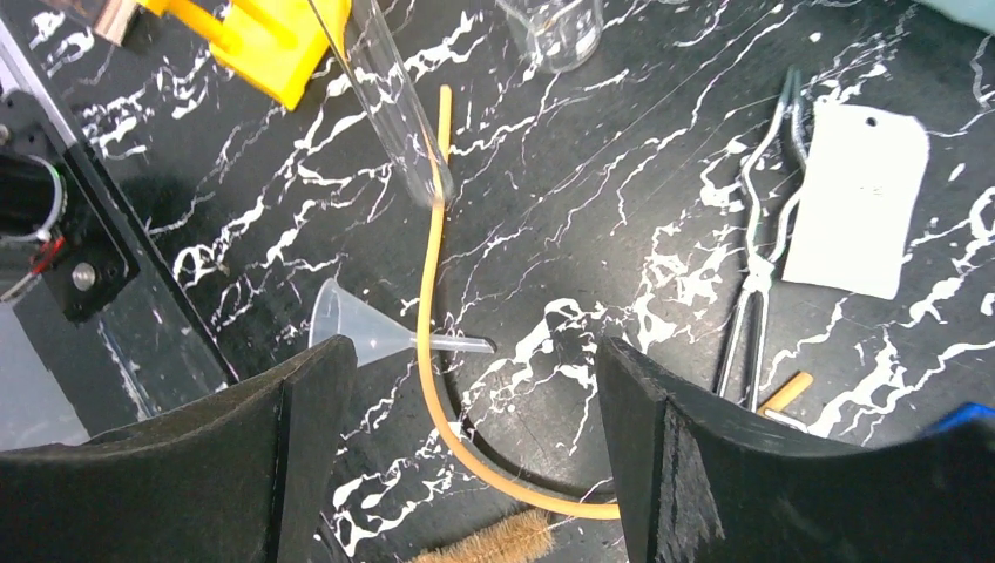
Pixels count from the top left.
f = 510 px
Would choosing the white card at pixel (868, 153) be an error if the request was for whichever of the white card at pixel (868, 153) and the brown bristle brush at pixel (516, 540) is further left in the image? yes
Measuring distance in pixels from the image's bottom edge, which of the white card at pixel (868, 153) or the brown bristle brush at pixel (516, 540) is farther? the white card
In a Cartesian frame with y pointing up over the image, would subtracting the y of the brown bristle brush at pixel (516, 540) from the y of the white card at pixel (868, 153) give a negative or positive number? positive
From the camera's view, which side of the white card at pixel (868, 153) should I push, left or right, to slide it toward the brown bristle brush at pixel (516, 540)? right
